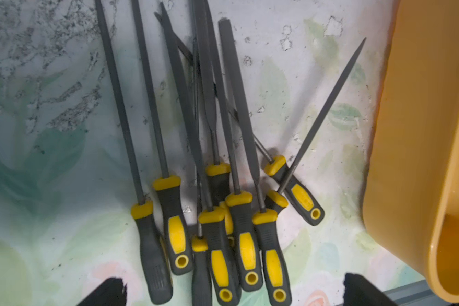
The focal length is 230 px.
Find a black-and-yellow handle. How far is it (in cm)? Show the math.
Pixel: (152, 246)
Edge pixels: (140, 204), (164, 302)
Size in pixels = √((164 - 140)² + (302 - 204)²) = 101 px
Actual size ≈ 6.0 cm
Depth = focal length × actual size / size in pixels = 230 × 6.0 / 101 = 13.7 cm
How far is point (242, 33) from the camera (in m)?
0.149
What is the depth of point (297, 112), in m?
0.171
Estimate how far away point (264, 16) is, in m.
0.151
